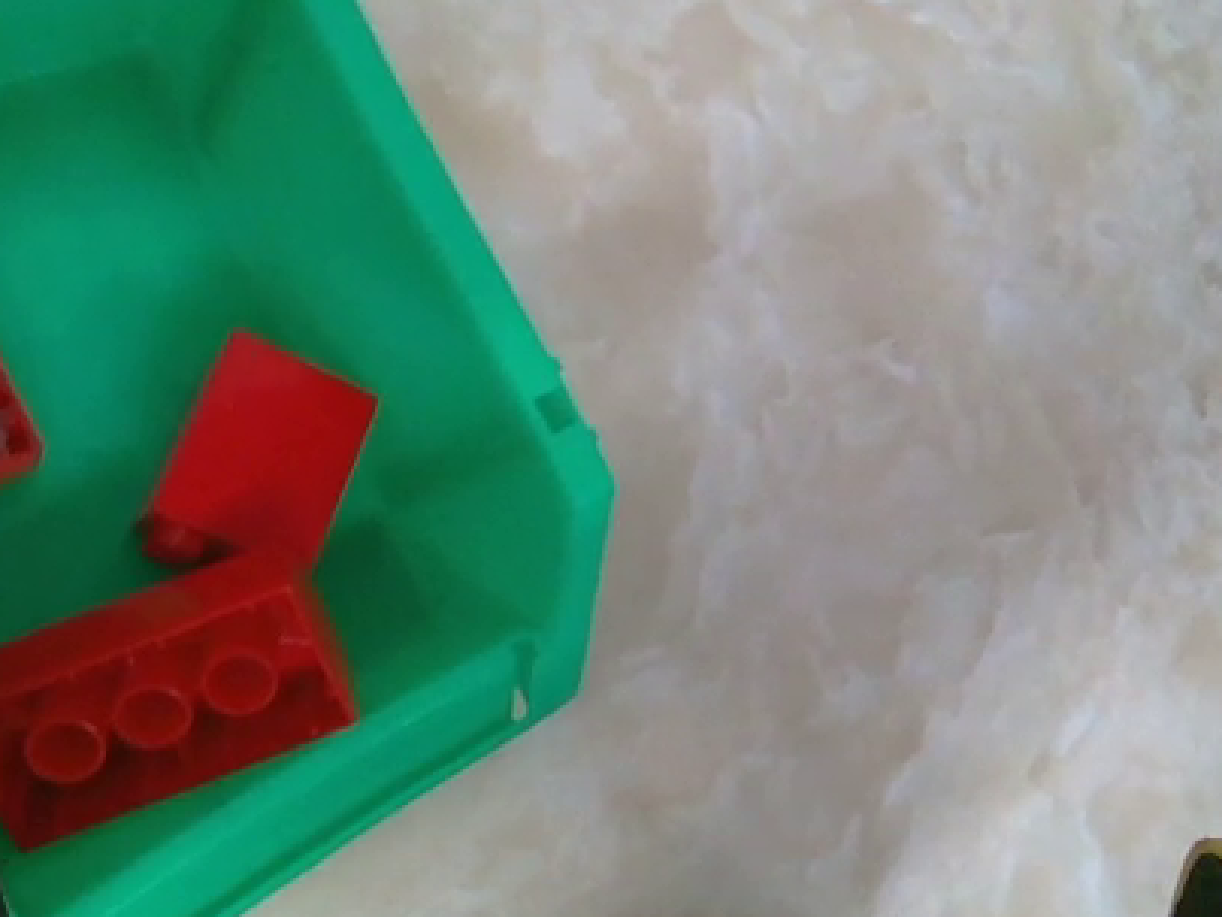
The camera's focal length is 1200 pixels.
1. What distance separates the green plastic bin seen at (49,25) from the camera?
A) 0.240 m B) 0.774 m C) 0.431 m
A) 0.240 m
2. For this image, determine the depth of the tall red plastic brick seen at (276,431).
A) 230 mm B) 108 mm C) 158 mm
A) 230 mm
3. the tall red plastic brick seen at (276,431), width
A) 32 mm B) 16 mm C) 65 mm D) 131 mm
A) 32 mm
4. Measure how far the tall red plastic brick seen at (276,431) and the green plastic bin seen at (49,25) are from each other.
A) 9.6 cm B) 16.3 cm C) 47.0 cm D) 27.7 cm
A) 9.6 cm
